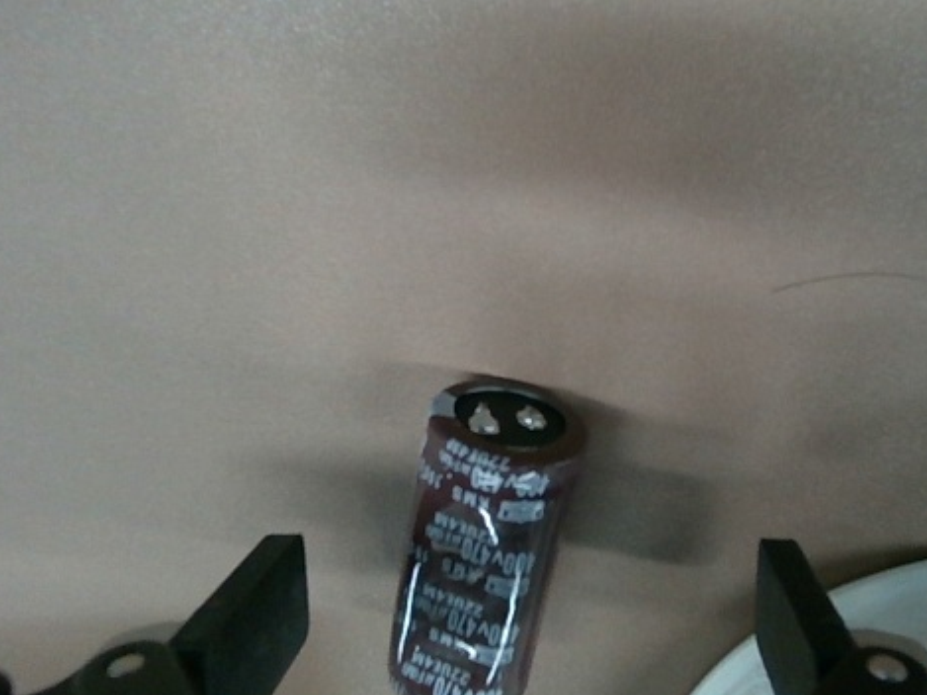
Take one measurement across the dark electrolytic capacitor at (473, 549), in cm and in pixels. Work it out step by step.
Actual size ≈ 2.6 cm
Edge pixels: (412, 534), (551, 568)
Size in pixels = √((551 - 412)² + (568 - 534)²) = 143 px
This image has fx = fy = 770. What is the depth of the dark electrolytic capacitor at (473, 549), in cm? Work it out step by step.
Depth = focal length · actual size / size in pixels = 770 · 2.6 / 143 = 14.0 cm
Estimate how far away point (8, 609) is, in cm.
18.0
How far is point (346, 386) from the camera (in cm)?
15.7
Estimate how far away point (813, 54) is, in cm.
13.2
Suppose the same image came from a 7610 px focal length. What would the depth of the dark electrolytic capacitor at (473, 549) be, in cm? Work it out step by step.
Depth = focal length · actual size / size in pixels = 7610 · 2.6 / 143 = 138.4 cm
